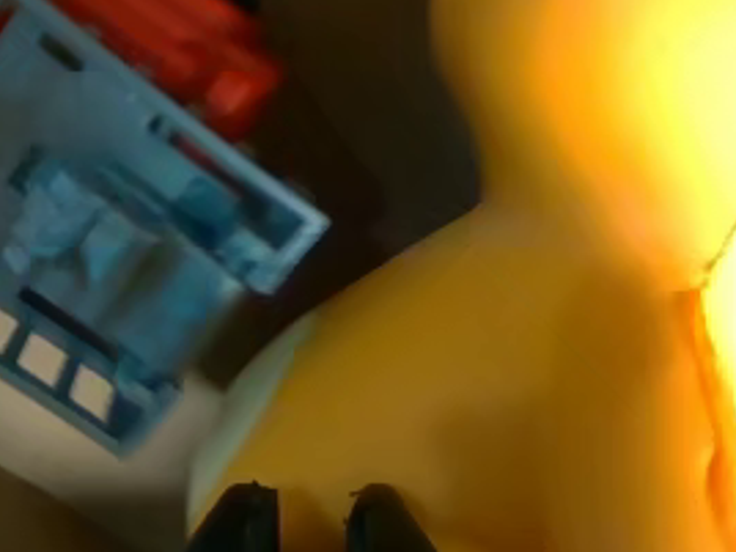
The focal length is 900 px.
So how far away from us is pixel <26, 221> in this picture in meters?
0.102

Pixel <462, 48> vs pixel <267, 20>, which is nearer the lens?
pixel <462, 48>

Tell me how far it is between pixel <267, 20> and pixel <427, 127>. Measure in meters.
0.037

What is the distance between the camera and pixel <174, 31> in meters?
0.122

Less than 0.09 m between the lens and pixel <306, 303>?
no

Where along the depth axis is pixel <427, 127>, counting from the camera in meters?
0.174

